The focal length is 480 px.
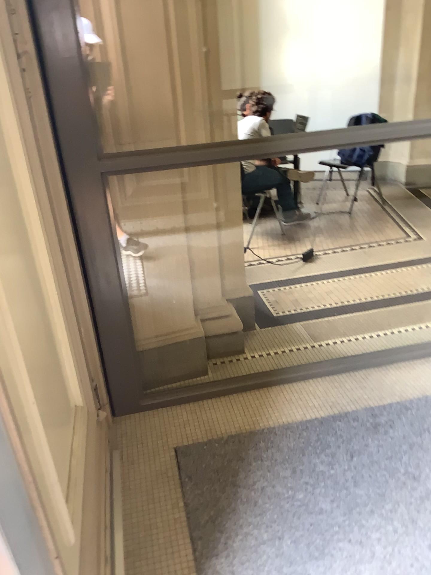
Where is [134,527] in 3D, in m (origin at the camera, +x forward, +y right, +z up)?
(1.67, -0.29, -0.85)

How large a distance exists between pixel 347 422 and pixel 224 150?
127 centimetres

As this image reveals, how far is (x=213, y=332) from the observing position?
8.32ft

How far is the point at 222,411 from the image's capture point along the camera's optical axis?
221 cm

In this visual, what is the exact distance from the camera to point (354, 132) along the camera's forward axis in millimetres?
1972

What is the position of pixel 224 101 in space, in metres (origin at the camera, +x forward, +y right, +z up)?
(2.35, 0.04, 0.91)

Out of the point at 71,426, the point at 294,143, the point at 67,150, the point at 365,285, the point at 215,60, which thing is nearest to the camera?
the point at 71,426

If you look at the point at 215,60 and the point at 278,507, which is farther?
the point at 215,60

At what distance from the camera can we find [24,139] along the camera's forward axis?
124 centimetres

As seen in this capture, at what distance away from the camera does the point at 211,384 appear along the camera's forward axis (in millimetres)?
2371

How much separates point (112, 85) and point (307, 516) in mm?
1755

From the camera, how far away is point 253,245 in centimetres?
405

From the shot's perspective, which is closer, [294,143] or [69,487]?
[69,487]

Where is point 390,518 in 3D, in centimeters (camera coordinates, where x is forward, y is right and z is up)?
(164, 60, -80)

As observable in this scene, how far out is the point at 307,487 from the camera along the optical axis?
178 cm

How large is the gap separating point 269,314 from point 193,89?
4.59ft

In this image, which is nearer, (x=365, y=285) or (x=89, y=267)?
(x=89, y=267)

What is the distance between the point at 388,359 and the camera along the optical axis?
2459 mm

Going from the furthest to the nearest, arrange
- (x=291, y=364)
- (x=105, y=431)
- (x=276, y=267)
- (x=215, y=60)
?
(x=276, y=267) > (x=291, y=364) > (x=215, y=60) > (x=105, y=431)

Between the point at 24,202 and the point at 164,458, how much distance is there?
49.0 inches

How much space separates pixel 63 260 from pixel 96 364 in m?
0.59

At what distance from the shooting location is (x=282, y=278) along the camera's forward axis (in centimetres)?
347

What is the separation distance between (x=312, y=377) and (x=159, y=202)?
3.74ft
